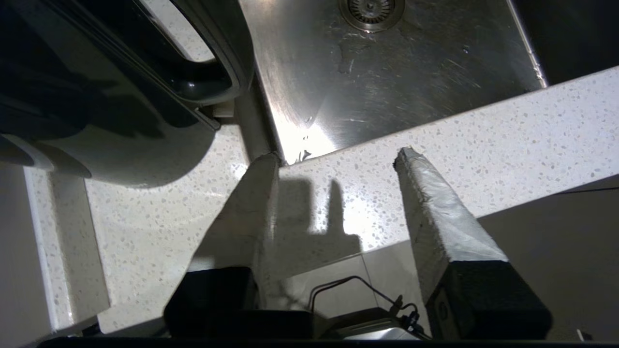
[INFO] farther object (the steel sink at column 387, row 72 | pixel column 399, row 140): The steel sink at column 387, row 72.
[INFO] the counter at column 435, row 140 depth (from camera): 31.1 cm.
[INFO] pixel column 497, row 207 ↔ the counter at column 435, row 140 distance: 8.7 cm.
[INFO] pixel column 497, row 207 depth value: 30.1 cm.
[INFO] pixel column 596, row 108 distance from lens: 31.3 cm.
[INFO] which nearer pixel column 114, row 137 vs pixel column 181, row 208: Pixel column 114, row 137.
[INFO] pixel column 399, row 140–the steel sink at column 387, row 72 distance: 27.6 cm.
